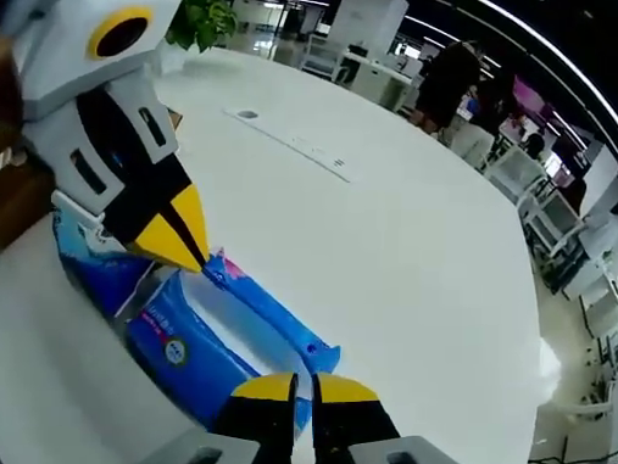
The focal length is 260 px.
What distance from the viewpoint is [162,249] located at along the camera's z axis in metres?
0.118

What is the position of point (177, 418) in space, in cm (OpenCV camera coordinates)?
(-9.2, 12.9, 12.7)

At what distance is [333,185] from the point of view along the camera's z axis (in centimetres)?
37.2

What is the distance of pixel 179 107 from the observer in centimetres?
43.2

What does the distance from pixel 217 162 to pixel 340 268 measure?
0.220 m

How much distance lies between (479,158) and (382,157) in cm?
237.1

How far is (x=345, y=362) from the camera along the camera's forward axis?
0.646 feet

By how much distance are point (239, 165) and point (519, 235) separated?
0.721 metres

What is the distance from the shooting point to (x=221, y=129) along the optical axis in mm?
401

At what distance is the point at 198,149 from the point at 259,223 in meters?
0.173

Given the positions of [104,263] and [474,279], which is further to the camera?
[474,279]

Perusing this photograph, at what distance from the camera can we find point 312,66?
2778 mm

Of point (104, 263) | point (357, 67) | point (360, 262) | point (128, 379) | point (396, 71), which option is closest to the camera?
point (128, 379)

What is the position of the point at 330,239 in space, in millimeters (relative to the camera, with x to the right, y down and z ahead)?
(25, 8, 293)

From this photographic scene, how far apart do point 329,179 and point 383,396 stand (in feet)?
0.976

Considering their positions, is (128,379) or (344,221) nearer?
(128,379)

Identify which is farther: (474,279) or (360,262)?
(474,279)

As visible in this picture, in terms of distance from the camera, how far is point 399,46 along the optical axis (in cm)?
452.8

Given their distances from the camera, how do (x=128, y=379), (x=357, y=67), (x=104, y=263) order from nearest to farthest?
(x=128, y=379) < (x=104, y=263) < (x=357, y=67)

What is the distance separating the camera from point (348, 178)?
40.1 cm

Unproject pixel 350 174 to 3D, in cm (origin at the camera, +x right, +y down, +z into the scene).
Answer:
(6.7, -9.4, 41.0)

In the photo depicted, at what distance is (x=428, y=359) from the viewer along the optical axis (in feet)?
0.717

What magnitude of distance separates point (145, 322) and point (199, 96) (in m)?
0.538
